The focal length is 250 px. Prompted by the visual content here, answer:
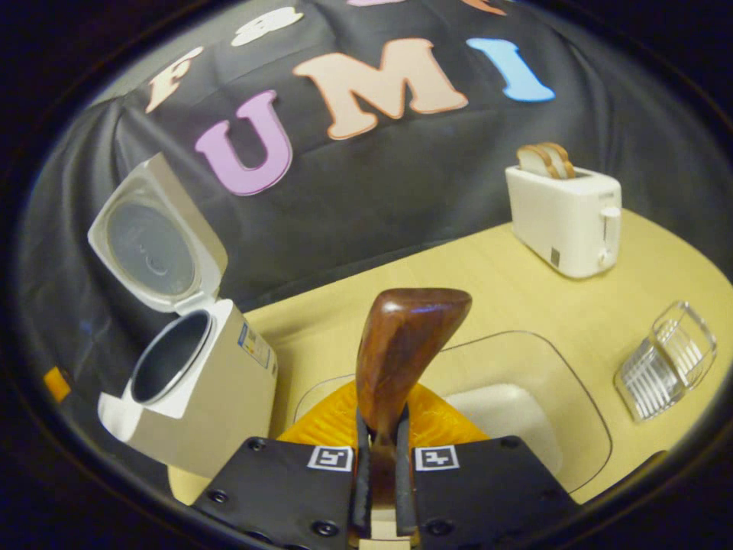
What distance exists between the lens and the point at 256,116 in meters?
0.44

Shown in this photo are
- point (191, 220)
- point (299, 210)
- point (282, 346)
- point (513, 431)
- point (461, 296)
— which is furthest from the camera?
point (299, 210)

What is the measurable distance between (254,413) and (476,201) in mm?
694

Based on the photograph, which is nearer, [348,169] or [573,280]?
[573,280]

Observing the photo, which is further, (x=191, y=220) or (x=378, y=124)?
(x=378, y=124)

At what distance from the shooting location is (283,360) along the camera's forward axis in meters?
0.38

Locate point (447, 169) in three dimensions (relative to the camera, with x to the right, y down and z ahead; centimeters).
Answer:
(19.7, -29.9, 53.3)

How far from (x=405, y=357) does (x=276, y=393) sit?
33.7 cm

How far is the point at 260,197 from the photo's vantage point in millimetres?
560

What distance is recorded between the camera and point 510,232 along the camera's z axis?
477 millimetres

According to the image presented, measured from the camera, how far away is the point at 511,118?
424 millimetres

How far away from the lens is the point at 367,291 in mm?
463

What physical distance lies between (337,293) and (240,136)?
52.4cm

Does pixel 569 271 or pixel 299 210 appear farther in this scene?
pixel 299 210

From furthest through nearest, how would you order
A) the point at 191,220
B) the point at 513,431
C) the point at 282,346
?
the point at 282,346 > the point at 191,220 > the point at 513,431

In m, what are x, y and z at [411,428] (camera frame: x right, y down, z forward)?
(0.019, 0.078, 0.087)

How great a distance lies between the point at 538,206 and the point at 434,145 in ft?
1.05

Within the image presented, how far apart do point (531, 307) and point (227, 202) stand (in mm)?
717

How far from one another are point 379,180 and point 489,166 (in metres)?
0.30

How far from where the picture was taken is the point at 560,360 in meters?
0.20

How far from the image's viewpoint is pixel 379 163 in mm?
525

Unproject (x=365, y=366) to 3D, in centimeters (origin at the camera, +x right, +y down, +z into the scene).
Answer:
(-0.1, 3.8, 8.5)

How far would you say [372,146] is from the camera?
500 mm
